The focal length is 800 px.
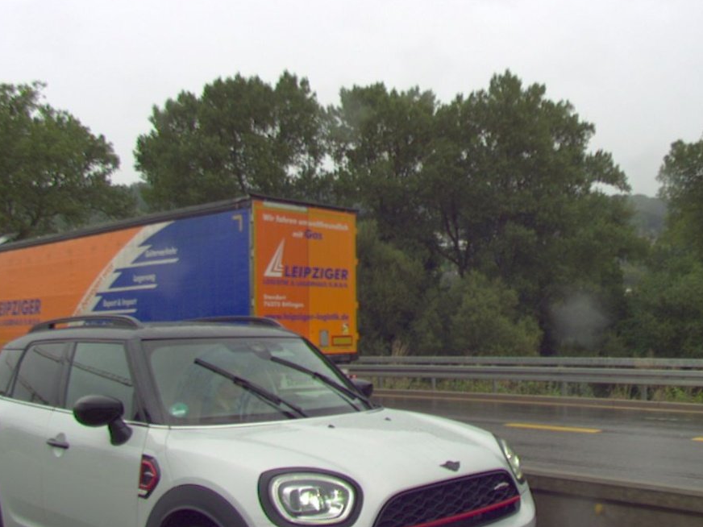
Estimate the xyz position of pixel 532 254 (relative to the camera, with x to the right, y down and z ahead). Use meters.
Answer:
(16.03, -0.83, 70.16)

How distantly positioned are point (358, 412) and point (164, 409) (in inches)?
63.0

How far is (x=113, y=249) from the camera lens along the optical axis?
58.2 feet

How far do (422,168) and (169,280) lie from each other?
5656 cm

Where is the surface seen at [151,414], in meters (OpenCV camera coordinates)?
(-1.37, 1.02, 5.63)

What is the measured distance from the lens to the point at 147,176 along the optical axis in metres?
80.9

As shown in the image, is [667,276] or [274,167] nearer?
[274,167]

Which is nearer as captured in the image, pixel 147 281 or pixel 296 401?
pixel 296 401

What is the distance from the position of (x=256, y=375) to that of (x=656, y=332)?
69.7 meters

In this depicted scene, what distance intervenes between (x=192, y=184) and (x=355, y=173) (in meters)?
16.0

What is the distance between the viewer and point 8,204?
64665 mm

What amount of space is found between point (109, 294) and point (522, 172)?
6201 centimetres

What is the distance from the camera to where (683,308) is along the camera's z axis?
69385 millimetres

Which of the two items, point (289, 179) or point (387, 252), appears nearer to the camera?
point (387, 252)

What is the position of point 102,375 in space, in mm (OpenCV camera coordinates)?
(-2001, 886, 6663)

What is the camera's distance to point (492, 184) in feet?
232

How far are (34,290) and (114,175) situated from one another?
198ft

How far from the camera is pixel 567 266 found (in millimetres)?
73117

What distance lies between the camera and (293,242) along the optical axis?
45.4 feet

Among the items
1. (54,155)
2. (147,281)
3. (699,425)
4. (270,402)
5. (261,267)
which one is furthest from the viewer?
(54,155)

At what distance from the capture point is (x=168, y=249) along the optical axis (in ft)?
52.9

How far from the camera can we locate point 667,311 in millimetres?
70487

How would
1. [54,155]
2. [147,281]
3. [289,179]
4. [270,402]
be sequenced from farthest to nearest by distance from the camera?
[289,179]
[54,155]
[147,281]
[270,402]
